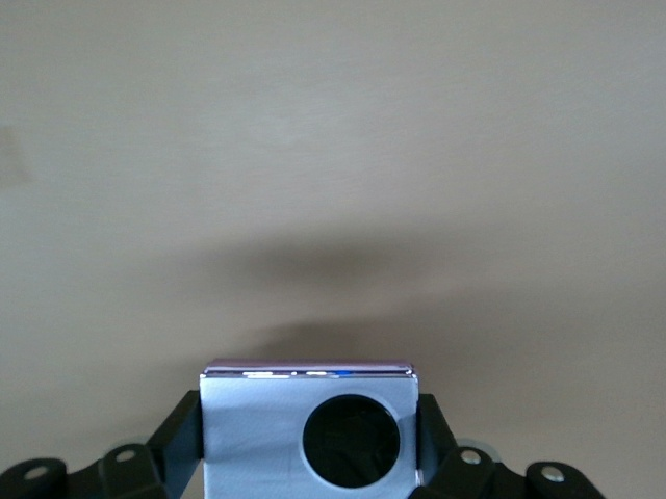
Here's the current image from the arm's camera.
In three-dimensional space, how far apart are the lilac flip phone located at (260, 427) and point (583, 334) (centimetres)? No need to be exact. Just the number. 21
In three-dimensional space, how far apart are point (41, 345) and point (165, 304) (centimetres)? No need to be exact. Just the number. 7
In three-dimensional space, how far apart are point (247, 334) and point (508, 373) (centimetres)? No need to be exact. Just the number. 16
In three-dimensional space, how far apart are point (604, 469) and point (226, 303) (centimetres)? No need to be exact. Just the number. 26
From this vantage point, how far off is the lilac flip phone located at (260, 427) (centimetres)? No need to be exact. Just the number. 14
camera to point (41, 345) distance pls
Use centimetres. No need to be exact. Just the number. 23
